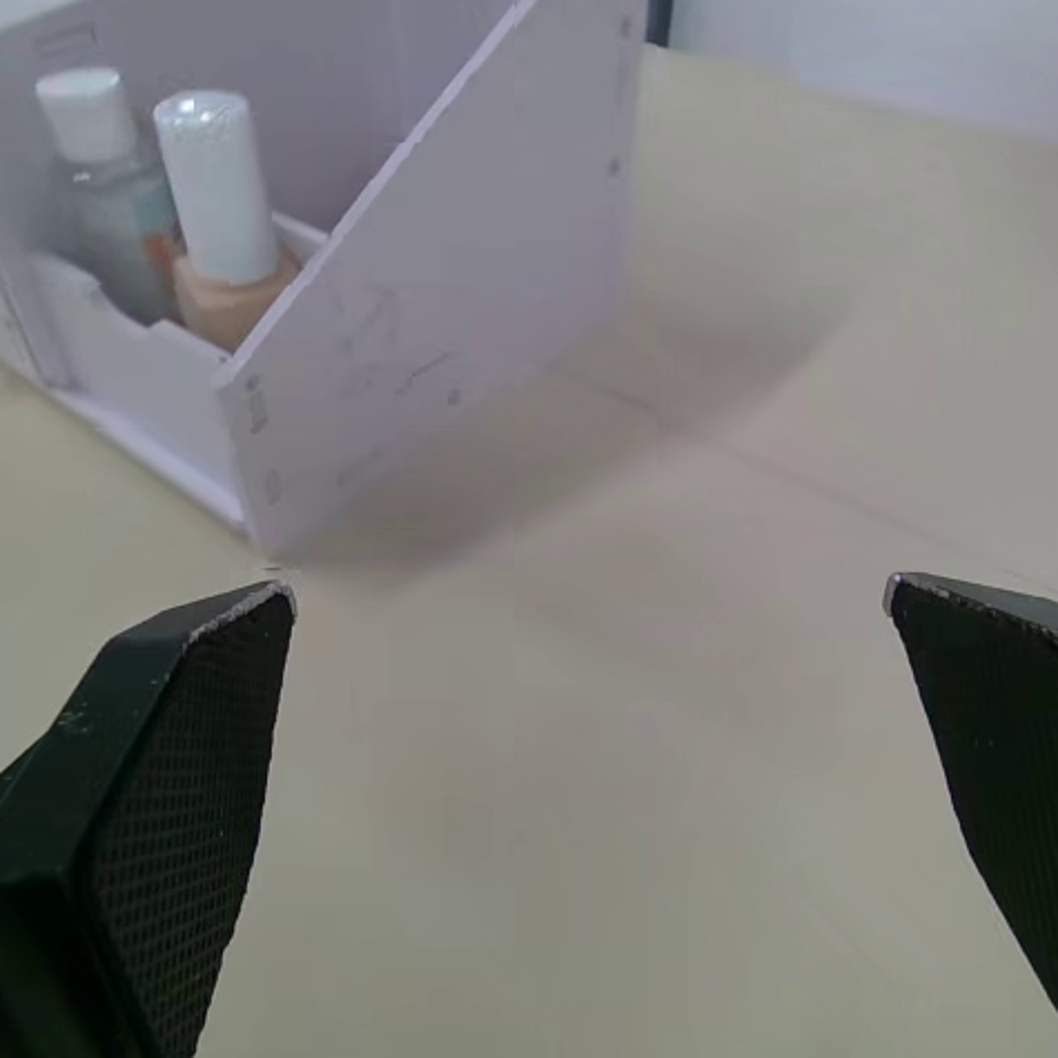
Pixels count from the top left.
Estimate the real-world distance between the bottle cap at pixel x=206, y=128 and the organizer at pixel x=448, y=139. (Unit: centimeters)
6.4 cm.
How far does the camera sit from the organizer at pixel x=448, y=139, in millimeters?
241 mm.
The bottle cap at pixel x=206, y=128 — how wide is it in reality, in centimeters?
2.3 cm.
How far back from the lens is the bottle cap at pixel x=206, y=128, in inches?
8.5 in.
